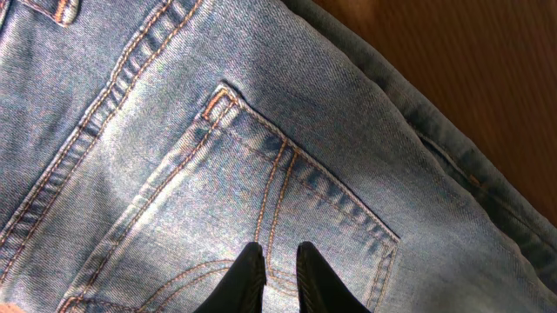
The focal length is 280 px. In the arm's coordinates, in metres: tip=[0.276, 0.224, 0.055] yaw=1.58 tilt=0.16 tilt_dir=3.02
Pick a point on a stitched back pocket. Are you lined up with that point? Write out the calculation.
Stitched back pocket: at (237, 190)
Where the gripper would land: (277, 214)
Gap right in the image ≈ -0.017 m
Gap up in the image ≈ 0.012 m
Image right, in the arm's axes = (cos(yaw), sin(yaw)) = (cos(1.58), sin(1.58)) = (-0.009, 1.000)
Image up, in the arm's axes = (-sin(yaw), cos(yaw)) = (-1.000, -0.009)
Move = gap right * image right + gap up * image up = -0.017 * (-0.009, 1.000) + 0.012 * (-1.000, -0.009) = (-0.012, -0.017) m
Target = tip + move = (0.276, 0.224) + (-0.012, -0.017) = (0.264, 0.207) m
Distance to move = sqrt((-0.012)^2 + (-0.017)^2) = 0.021 m
Lined up (within 0.02 m)? 0.021 >= 0.02, so no
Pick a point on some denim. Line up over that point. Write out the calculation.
Denim: at (215, 127)
Where the gripper would land: (277, 214)
Gap right in the image ≈ -0.023 m
Gap up in the image ≈ 0.040 m
Image right, in the arm's axes = (cos(yaw), sin(yaw)) = (cos(1.58), sin(1.58)) = (-0.009, 1.000)
Image up, in the arm's axes = (-sin(yaw), cos(yaw)) = (-1.000, -0.009)
Move = gap right * image right + gap up * image up = -0.023 * (-0.009, 1.000) + 0.040 * (-1.000, -0.009) = (-0.040, -0.023) m
Target = tip + move = (0.276, 0.224) + (-0.040, -0.023) = (0.236, 0.201) m
Distance to move = sqrt((-0.040)^2 + (-0.023)^2) = 0.046 m
Lined up already (within 0.02 m)? 0.046 >= 0.02, so no
